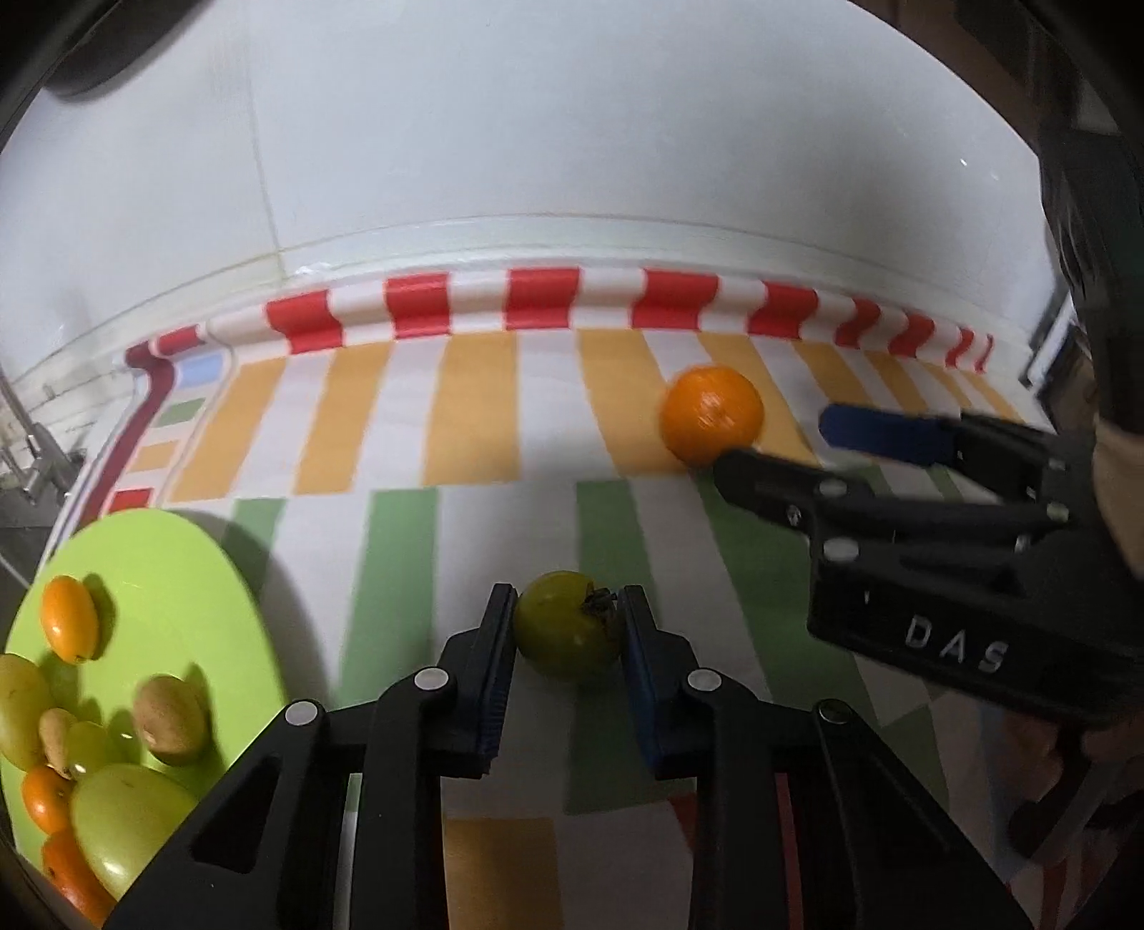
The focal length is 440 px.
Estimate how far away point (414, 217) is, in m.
0.19
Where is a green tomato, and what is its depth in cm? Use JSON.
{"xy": [565, 624], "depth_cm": 9.7}
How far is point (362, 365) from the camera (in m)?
0.21
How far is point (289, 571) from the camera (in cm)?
13.4
